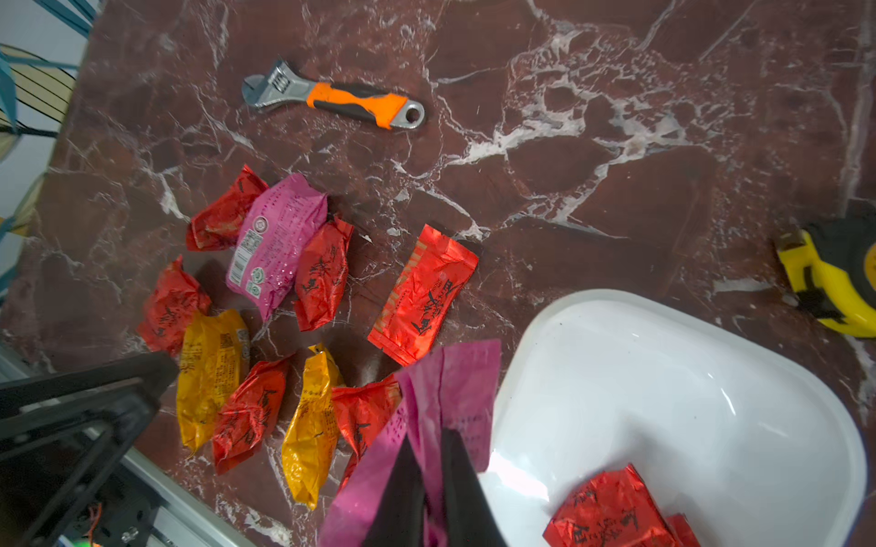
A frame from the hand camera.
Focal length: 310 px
[request] how big is the red tea bag seen at column 439, row 268 lengthwise
Measure in centimetres. Format: JSON
[reply] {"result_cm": 10.6}
[request] How wide is the red tea bag seen at column 439, row 268, so I know how far to open the claw? Measure in centimetres. Format: JSON
[reply] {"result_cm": 4.8}
